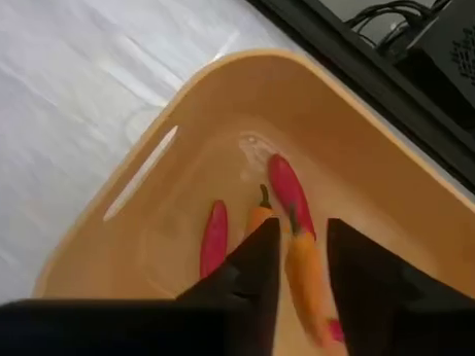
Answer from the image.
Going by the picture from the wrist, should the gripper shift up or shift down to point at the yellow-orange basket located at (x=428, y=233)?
Down
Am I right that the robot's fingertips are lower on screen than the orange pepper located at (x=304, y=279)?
No
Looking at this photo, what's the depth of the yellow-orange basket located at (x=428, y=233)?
About 19.5 centimeters
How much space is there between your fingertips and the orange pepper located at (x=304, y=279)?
About 10.3 centimeters
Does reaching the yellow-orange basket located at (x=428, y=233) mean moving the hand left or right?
Right
